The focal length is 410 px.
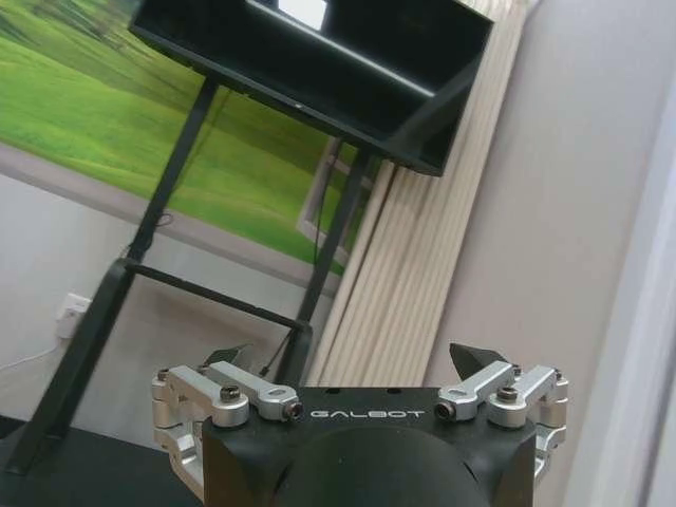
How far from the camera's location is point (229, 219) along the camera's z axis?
1354 mm

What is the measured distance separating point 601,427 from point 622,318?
8.69 inches

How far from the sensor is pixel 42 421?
3.000 feet

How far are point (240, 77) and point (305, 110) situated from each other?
0.651ft

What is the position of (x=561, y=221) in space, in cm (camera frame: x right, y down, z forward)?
(61.4, -9.6, 110.8)

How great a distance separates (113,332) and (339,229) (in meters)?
0.757

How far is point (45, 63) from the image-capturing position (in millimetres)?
1220

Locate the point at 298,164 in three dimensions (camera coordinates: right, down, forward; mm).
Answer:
(-121, -319, 1426)

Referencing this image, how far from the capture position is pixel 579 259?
1008 millimetres

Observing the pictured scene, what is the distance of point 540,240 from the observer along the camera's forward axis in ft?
3.788

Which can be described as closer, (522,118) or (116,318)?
(116,318)

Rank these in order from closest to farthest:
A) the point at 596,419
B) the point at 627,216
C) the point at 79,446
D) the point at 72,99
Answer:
the point at 596,419
the point at 627,216
the point at 79,446
the point at 72,99

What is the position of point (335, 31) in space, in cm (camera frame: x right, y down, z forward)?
(0.5, -66.6, 121.2)

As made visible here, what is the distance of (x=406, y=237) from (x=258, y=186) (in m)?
0.522

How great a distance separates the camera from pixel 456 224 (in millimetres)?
1427

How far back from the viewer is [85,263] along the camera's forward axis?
122.9cm

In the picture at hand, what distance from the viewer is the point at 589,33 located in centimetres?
128.6

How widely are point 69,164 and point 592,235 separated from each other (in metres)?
1.456

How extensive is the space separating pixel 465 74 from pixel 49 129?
1.287m

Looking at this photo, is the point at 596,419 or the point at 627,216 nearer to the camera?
the point at 596,419

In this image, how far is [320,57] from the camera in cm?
119.6

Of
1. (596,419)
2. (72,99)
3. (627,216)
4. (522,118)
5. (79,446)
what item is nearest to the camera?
(596,419)
